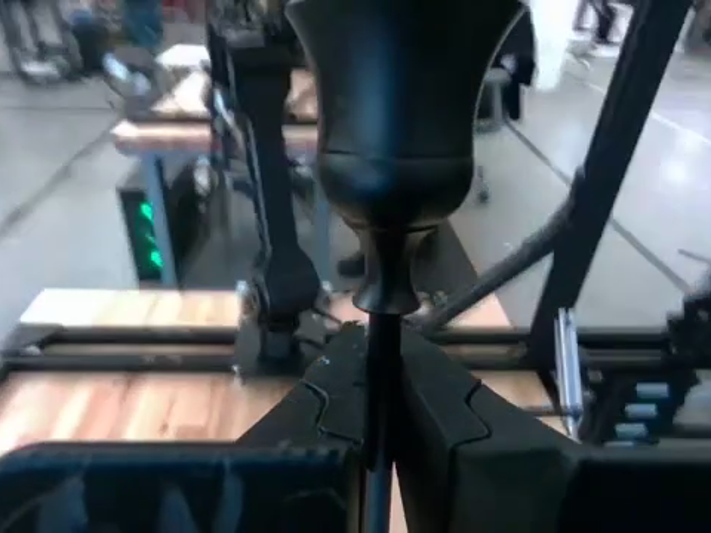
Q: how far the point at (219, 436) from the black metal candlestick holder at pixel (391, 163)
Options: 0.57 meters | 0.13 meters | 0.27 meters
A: 0.57 meters
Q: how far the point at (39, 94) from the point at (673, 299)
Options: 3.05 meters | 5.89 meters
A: 5.89 meters
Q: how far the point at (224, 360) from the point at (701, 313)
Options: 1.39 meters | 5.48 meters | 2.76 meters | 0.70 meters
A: 0.70 meters
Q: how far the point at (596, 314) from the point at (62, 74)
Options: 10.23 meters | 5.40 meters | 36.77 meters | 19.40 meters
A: 5.40 meters
